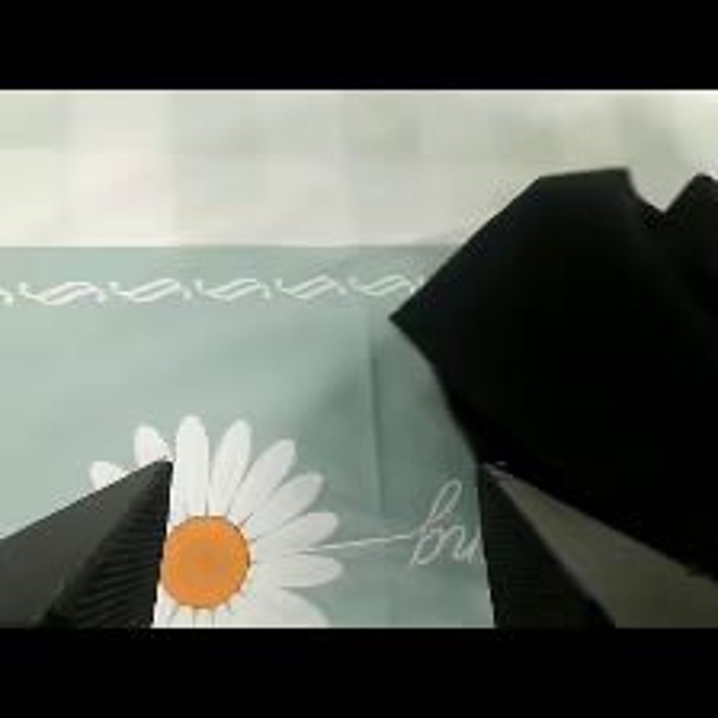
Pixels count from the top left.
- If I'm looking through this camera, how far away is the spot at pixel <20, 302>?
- About 30.2 cm.
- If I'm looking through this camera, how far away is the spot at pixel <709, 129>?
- About 42.6 cm.
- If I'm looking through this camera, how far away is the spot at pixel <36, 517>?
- About 29.9 cm.
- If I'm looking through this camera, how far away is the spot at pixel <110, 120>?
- About 31.7 cm.
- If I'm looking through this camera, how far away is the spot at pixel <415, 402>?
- About 35.7 cm.
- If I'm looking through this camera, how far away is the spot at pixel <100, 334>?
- About 31.1 cm.
